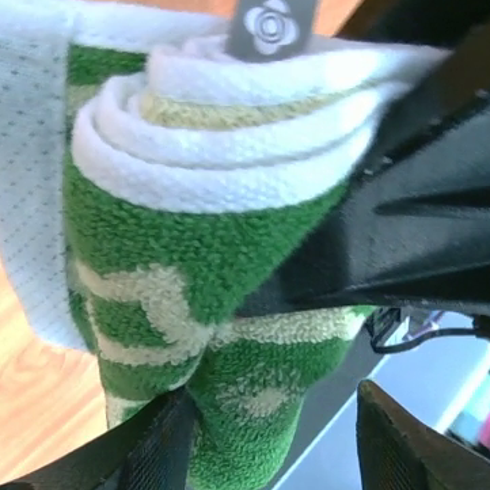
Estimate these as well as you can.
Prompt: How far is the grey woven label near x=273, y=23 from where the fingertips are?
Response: Around 96 mm

